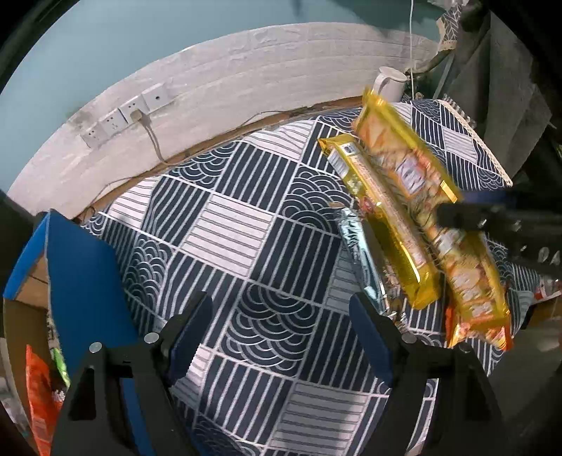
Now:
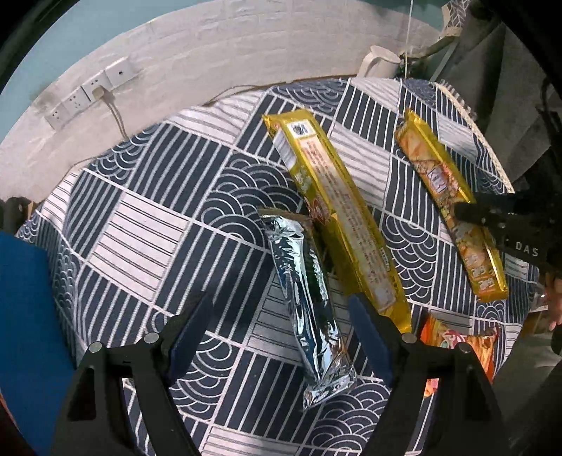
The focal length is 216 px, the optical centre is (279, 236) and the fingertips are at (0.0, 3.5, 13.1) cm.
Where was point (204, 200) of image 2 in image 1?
[283, 200]
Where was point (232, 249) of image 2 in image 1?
[308, 235]
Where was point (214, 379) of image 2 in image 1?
[300, 336]
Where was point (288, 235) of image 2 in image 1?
[351, 219]
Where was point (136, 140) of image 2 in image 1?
[217, 154]
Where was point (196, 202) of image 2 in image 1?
[277, 202]
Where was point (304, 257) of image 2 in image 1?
[364, 234]
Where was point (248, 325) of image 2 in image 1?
[325, 289]
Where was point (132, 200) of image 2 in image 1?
[221, 200]
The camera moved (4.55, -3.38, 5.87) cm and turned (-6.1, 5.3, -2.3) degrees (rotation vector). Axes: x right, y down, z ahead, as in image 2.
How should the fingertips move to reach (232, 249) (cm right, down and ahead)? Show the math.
Same point in image 1: (308, 235)
Lens distortion: small
Without the rotation = (308, 235) rotated by (6.1, -5.3, 2.3) degrees = (288, 213)
Disparity in x = 288 - 232 = 56 px
Pixels from centre = 288 - 279 = 9 px
Depth = (focal length * move right - pixels from centre * move ahead) / disparity = (216 * 4.55 - 9 * 5.87) / 56 = (982.8 - 52.83) / 56 = 929.97 / 56 = 16.6 cm
Right of the camera = (x - centre x) * depth / focal length = (232 - 279) * 16.6 / 216 = -3.6 cm
Down from the camera = (y - centre y) * depth / focal length = (249 - 236) * 16.6 / 216 = 1.0 cm
Offset = (right, down, depth) - fingertips = (-3.6, 1.0, 16.6) - (0.0, 3.5, 13.1) = (-3.6, -2.5, 3.5) cm
Would the fingertips close on that exact spot? no
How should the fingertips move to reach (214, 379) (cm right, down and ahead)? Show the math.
Same point in image 1: (300, 336)
Lens distortion: too large to triangulate
Depth by eye ≈ 12.6 cm
Right of the camera ≈ -4.7 cm
Down from the camera ≈ 10.3 cm
Offset = (right, down, depth) - fingertips = (-4.7, 10.3, 12.6) - (0.0, 3.5, 13.1) = (-4.7, 6.8, -0.5) cm
Would the fingertips close on that exact spot? no
